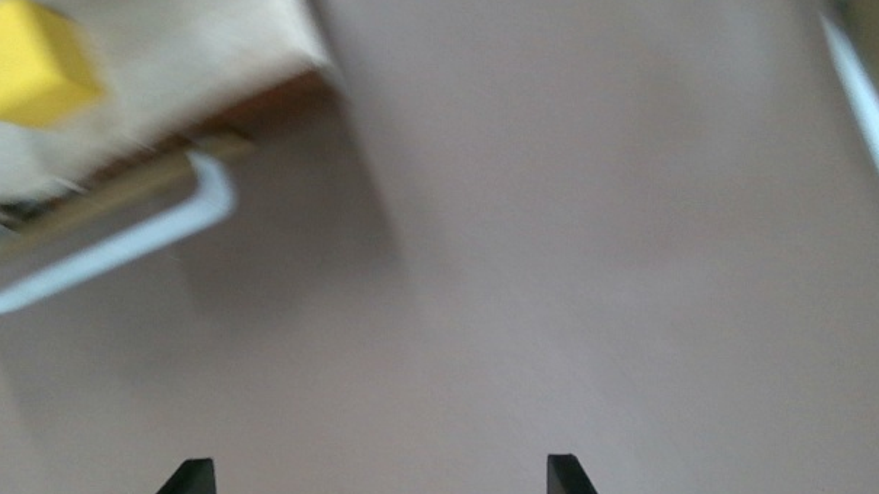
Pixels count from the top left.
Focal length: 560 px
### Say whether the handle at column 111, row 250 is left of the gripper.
Yes.

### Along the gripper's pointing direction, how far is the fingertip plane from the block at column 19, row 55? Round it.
13 cm.

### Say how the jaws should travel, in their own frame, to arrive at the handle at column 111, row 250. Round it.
Left 16 cm, then up 5 cm, then forward 16 cm.

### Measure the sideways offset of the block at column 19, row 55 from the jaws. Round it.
Left 18 cm.

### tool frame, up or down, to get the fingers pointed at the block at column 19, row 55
Up.

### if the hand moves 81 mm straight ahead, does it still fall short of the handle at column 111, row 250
Yes.

